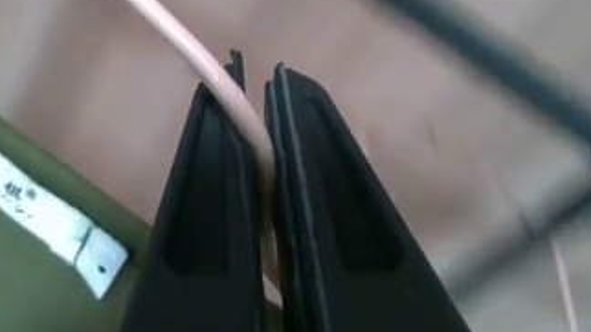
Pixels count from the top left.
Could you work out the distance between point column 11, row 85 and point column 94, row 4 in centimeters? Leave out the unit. 15.8
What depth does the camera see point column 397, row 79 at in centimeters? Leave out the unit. 59.2
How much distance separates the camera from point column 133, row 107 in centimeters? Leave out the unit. 63.8
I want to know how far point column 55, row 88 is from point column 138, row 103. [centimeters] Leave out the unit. 9.7
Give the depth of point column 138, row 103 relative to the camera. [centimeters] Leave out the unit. 63.3
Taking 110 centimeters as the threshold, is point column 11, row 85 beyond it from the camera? nope
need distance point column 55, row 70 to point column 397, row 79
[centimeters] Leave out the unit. 35.9
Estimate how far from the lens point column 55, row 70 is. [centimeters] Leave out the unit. 61.6
